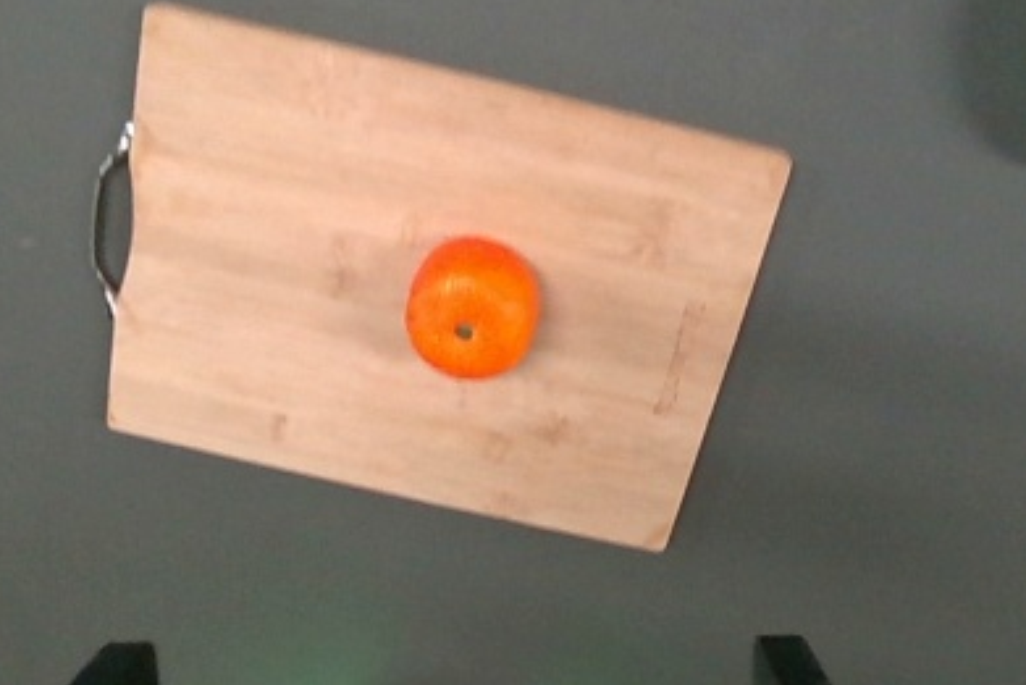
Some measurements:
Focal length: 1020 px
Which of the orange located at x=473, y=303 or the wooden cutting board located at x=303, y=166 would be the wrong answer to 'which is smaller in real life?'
the wooden cutting board
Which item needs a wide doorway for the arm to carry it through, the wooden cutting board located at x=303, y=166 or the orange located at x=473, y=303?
the wooden cutting board
